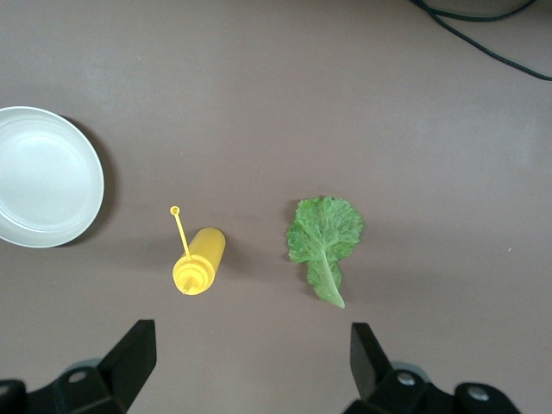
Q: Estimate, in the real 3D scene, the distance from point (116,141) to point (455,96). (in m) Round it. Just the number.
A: 0.51
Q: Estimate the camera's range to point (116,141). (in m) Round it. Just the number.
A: 0.49
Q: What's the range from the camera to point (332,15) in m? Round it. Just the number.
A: 0.47
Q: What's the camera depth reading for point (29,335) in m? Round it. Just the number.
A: 0.53
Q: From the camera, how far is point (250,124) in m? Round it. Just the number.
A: 0.49
